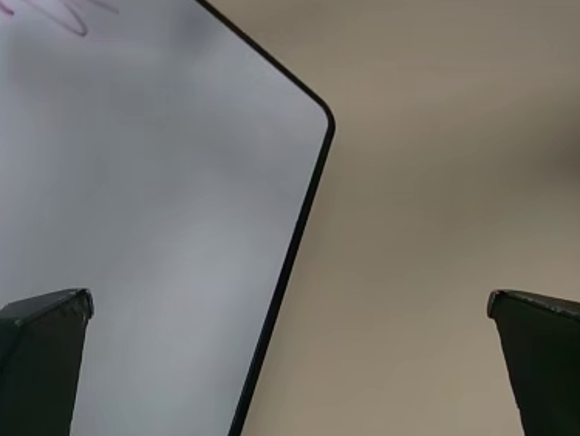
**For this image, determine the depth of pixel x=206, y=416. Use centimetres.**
19.5 centimetres.

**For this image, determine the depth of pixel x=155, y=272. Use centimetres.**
20.6 centimetres.

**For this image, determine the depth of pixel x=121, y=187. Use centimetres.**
21.2 centimetres.

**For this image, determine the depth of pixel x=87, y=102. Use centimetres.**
21.8 centimetres.

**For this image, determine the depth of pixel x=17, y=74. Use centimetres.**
20.5 centimetres.

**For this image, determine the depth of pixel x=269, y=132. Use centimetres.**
27.3 centimetres.

